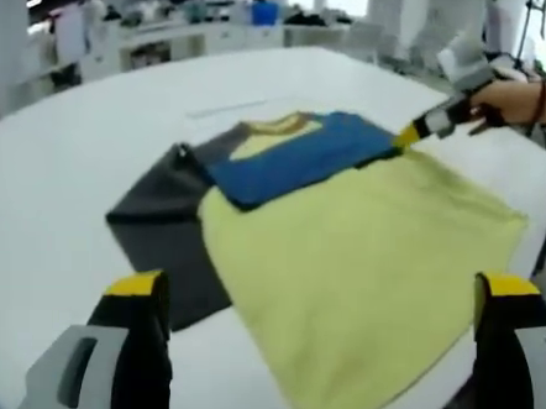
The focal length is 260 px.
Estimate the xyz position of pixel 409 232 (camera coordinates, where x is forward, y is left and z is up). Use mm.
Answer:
(261, -148, -35)

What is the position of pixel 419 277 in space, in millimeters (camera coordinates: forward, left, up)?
(219, -137, -75)

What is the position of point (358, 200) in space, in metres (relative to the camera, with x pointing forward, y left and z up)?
(0.304, -0.103, 0.003)

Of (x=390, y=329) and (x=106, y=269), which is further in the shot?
(x=106, y=269)

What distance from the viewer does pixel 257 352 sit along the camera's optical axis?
0.601ft

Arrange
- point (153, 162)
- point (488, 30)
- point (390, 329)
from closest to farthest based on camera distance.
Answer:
point (390, 329)
point (153, 162)
point (488, 30)

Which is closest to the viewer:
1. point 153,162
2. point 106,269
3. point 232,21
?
point 106,269

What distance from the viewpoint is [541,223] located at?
0.236 m

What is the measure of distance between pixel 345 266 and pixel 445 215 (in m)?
0.153

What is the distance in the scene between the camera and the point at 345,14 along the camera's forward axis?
3.400 meters

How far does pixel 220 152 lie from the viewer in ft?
1.258

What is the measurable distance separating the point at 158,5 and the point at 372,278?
5.914 metres

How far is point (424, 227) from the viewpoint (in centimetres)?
26.4

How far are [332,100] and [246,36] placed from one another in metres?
1.966

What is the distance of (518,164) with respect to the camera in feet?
1.151

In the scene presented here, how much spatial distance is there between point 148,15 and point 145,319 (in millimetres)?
5905

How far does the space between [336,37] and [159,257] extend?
9.629ft

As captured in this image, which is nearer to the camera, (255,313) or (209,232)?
(255,313)

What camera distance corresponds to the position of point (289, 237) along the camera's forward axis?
0.269 meters

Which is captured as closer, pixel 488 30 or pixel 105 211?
pixel 105 211

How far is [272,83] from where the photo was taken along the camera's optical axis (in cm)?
65.3

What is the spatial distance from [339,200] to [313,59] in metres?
0.804

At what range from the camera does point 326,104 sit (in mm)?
541
